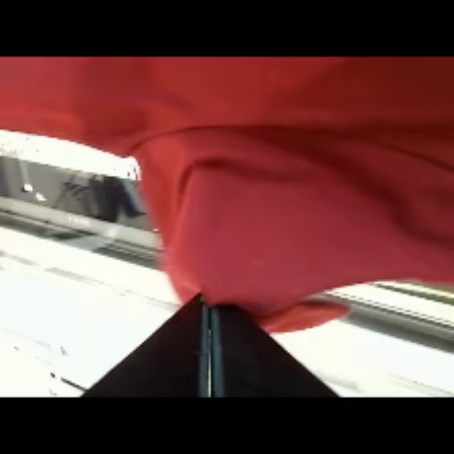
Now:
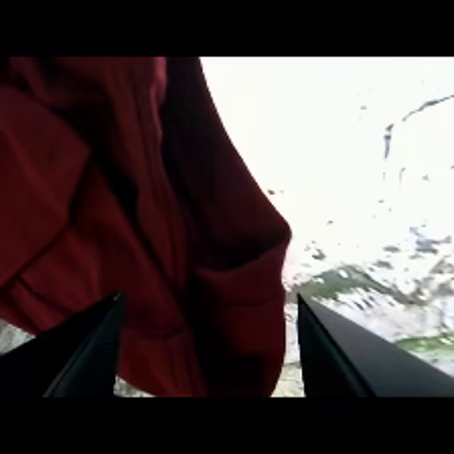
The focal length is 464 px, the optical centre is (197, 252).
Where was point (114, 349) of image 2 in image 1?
on the gripper
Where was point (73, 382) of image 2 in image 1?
on the gripper
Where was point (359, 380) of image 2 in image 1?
on the gripper
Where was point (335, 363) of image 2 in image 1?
on the gripper
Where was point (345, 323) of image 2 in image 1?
on the gripper
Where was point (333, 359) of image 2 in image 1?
on the gripper
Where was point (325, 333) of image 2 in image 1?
on the gripper
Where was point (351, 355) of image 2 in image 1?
on the gripper
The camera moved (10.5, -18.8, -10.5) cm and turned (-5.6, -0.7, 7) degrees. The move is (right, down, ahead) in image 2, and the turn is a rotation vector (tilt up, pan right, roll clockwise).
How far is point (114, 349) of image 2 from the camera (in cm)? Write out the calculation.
Same point in image 1: it moves with the camera, so can't triangulate
Estimated depth ≈ 15.5 cm
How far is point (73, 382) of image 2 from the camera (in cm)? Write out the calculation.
Same point in image 1: it moves with the camera, so can't triangulate
Estimated depth ≈ 12.0 cm
